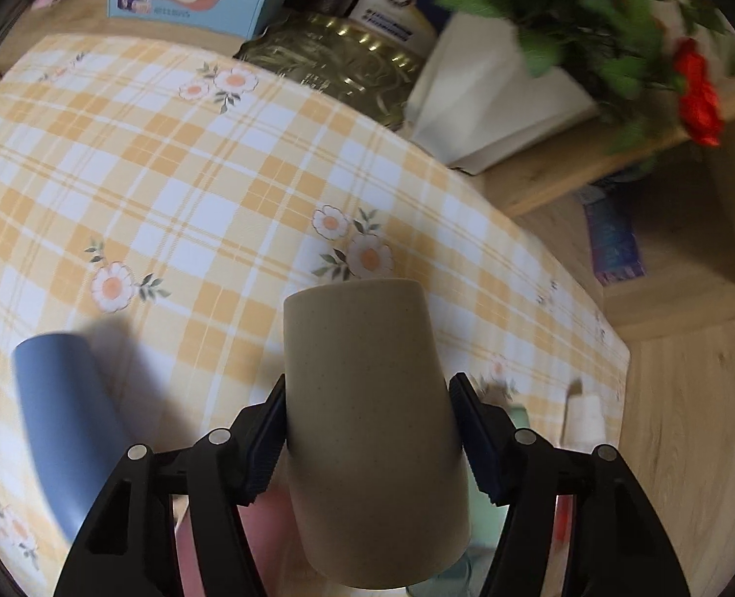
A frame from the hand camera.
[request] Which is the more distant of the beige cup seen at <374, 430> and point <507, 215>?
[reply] That would be point <507, 215>.
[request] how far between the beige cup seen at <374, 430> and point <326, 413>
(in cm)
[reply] About 1.6 centimetres, straight-line.
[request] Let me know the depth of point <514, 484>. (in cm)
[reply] 6.0 centimetres or so.
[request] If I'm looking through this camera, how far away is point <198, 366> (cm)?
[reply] It's roughly 15.0 centimetres from the lens.
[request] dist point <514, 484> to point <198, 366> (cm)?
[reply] It's about 16.2 centimetres.
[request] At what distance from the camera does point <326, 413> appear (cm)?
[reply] Its depth is about 8.7 centimetres.
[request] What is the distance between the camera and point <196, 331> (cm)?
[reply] Somewhere near 15.3 centimetres.
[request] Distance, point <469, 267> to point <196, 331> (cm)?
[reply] Roughly 22.9 centimetres.
